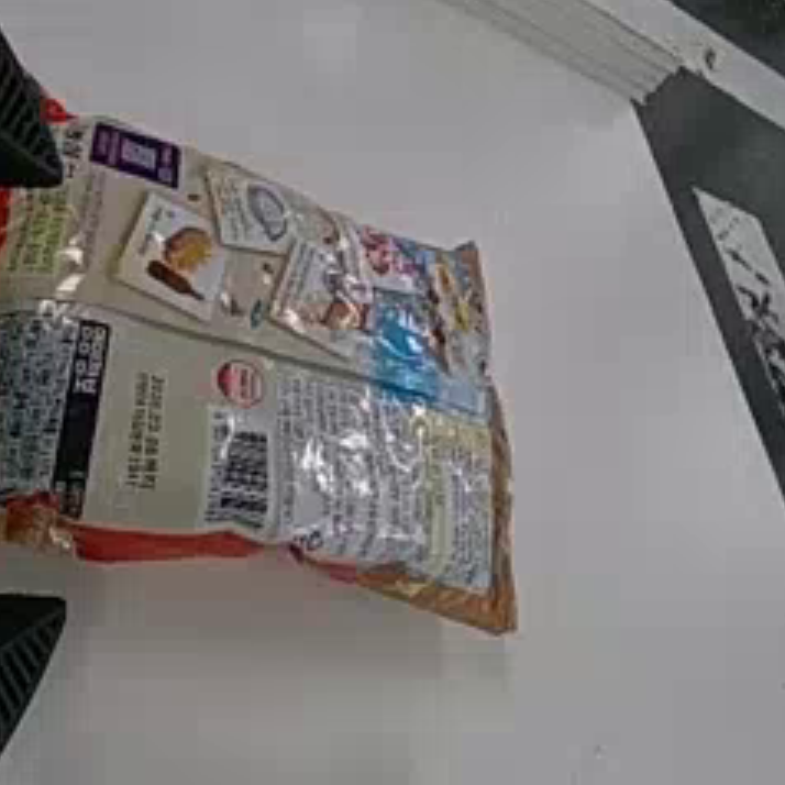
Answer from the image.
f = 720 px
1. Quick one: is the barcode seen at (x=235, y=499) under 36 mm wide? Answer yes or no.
Yes.
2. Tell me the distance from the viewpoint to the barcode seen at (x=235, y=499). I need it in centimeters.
19.8 cm.
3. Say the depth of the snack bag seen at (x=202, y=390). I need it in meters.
0.209 m.
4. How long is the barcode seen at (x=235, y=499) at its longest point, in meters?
0.027 m.
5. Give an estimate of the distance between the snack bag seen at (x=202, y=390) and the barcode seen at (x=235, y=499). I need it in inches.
1.3 in.
